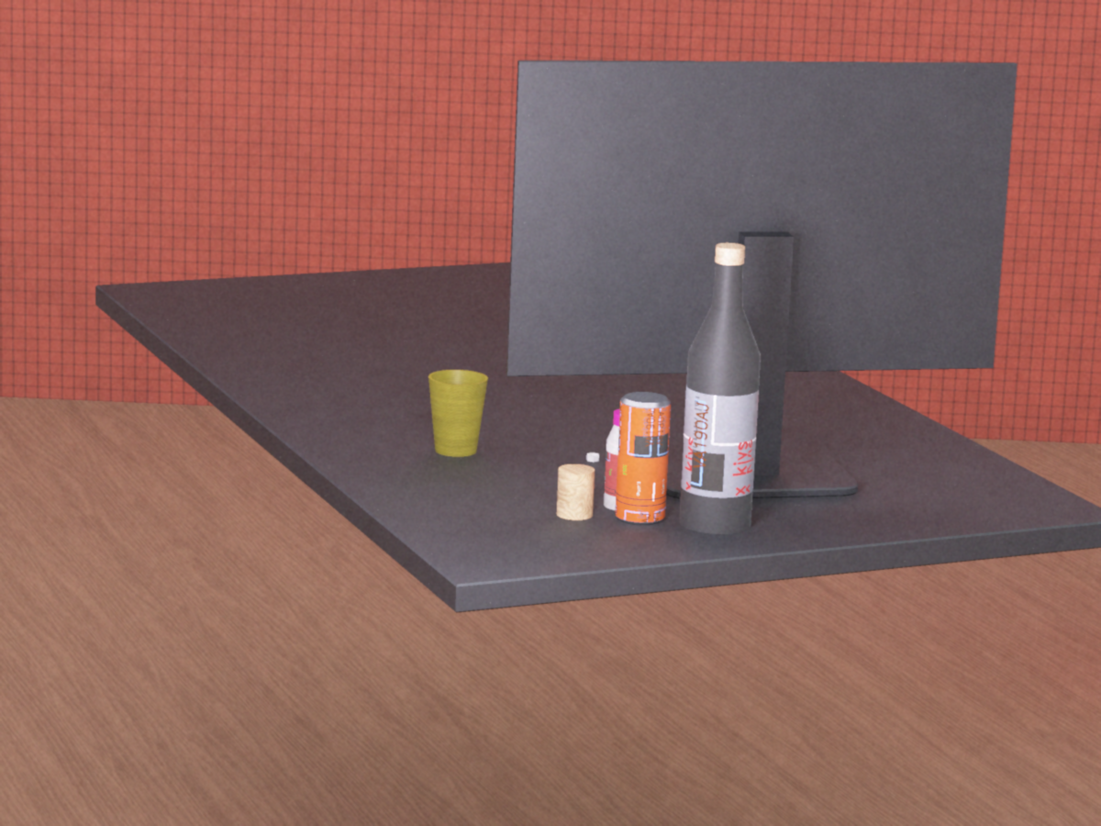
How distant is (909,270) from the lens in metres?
3.561

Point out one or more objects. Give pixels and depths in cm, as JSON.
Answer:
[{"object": "can", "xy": [642, 458], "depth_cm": 337.3}, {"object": "cup", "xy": [457, 410], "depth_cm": 359.9}]

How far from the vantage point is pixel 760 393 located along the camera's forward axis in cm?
353.4

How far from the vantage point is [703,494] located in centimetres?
337.1

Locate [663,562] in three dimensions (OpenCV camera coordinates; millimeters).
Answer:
(116, 152, 3280)

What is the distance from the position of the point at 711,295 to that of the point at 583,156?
21.6 centimetres

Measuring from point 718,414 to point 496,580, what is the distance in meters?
0.316

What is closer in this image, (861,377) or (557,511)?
(557,511)

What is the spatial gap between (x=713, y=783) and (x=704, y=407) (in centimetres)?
137.1

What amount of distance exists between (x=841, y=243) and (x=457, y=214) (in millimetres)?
2851

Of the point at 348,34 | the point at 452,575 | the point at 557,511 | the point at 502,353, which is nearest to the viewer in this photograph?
the point at 452,575

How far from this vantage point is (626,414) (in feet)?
11.058

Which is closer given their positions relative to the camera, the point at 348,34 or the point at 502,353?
the point at 502,353

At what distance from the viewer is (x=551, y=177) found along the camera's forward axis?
3.446 meters

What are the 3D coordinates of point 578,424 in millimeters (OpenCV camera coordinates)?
(33, 13, 3770)

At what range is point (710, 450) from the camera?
3.356 meters

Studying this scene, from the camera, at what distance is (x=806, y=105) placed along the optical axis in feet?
11.431

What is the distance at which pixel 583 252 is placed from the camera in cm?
347.6
